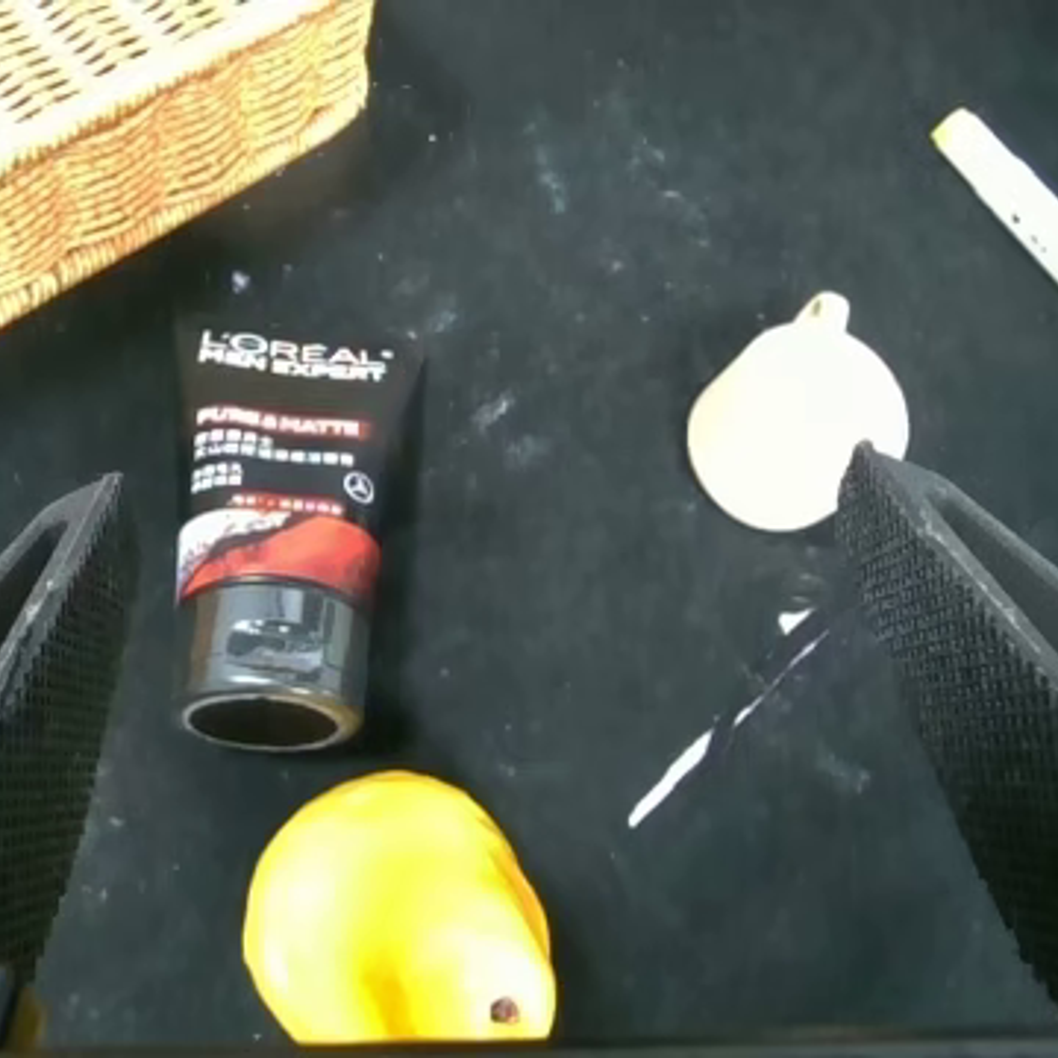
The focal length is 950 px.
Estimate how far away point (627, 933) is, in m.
0.260
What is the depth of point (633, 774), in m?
0.273
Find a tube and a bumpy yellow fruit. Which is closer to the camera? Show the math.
Tube: pixel (295, 407), depth ~ 26.9 cm
Bumpy yellow fruit: pixel (401, 953), depth ~ 18.5 cm
Comparison: 18.5 < 26.9
Closer to the camera: bumpy yellow fruit
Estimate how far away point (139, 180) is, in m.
0.271
